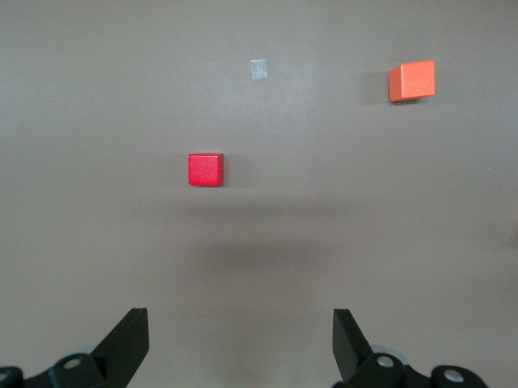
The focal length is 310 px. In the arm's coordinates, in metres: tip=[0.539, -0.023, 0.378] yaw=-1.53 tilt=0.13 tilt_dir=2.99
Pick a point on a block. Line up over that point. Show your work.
Block: pixel (413, 80)
Going straight down, the gripper lands at: (260, 186)
Gap right in the image ≈ 0.230 m
Gap up in the image ≈ 0.163 m
Image right, in the arm's axes = (cos(yaw), sin(yaw)) = (cos(-1.53), sin(-1.53)) = (0.041, -0.999)
Image up, in the arm's axes = (-sin(yaw), cos(yaw)) = (0.999, 0.041)
Move = gap right · image right + gap up · image up = 0.230 · (0.041, -0.999) + 0.163 · (0.999, 0.041) = (0.172, -0.223) m
Goal = tip + move = (0.539, -0.023) + (0.172, -0.223) = (0.711, -0.246) m
Length of the move = √(0.172² + (-0.223)²) = 0.282 m
Lined up before the move (within 0.02 m)? 0.282 ≥ 0.02, so no
